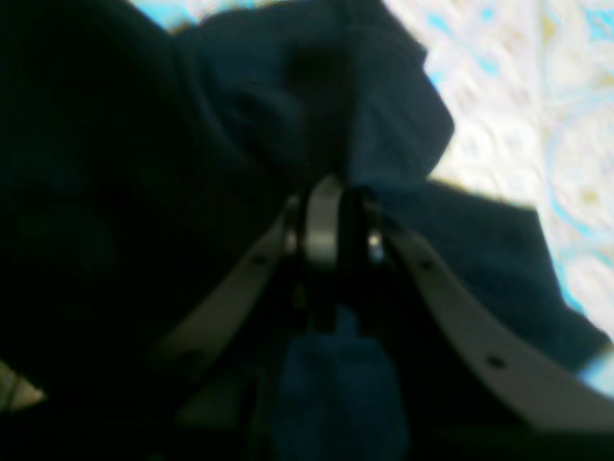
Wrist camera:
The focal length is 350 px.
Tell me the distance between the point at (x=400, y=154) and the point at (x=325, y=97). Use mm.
approx. 46 mm
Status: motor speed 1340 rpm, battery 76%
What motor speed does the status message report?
The reported motor speed is 1340 rpm.
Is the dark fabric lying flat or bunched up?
Bunched up
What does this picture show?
A blurry close-up shows a dark gripper over crumpled dark navy fabric, which lies on a white surface with a blue and yellow pattern.
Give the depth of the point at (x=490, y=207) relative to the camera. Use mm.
approx. 195 mm
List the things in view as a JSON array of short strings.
["dark navy fabric", "white patterned surface with blue and yellow details", "dark gripper"]
